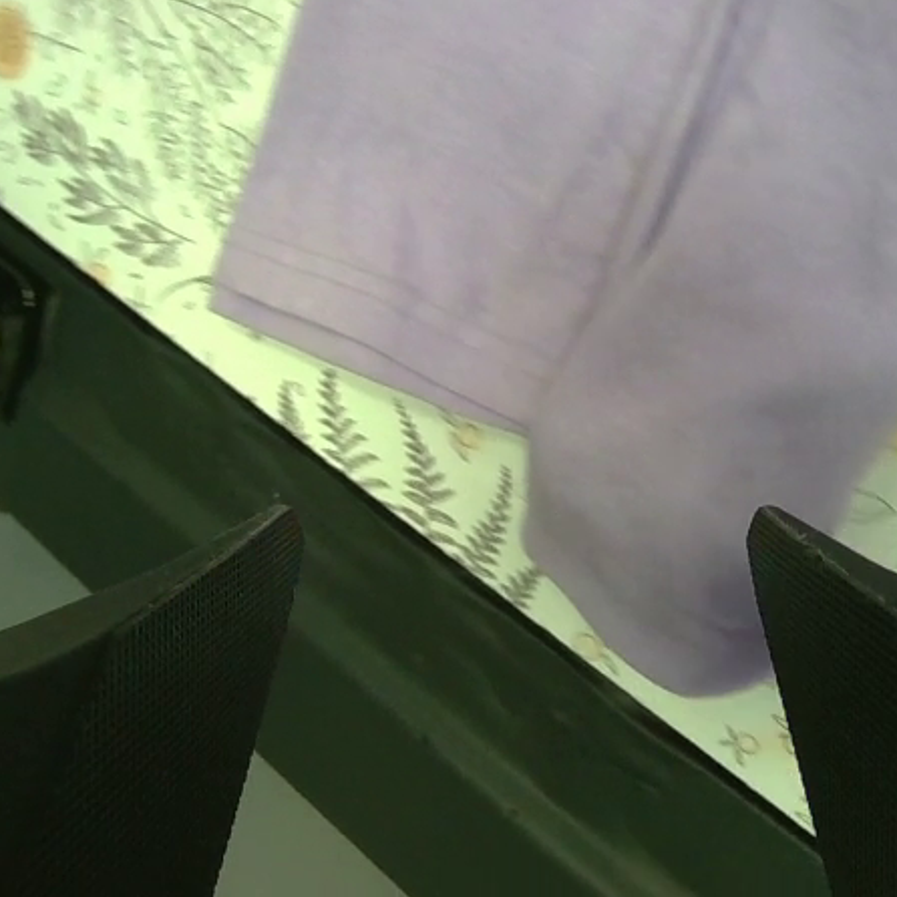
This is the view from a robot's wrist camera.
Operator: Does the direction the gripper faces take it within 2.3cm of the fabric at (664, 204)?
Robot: no
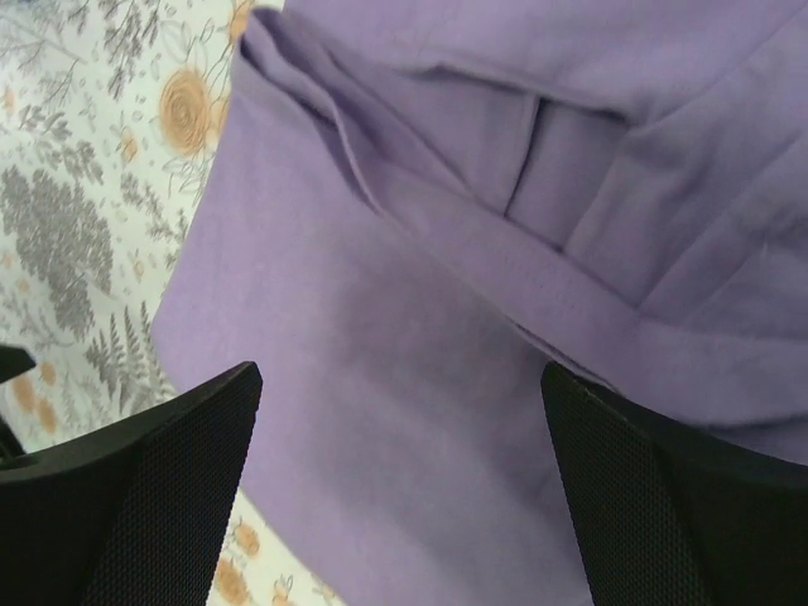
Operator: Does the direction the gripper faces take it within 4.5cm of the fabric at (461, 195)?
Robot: yes
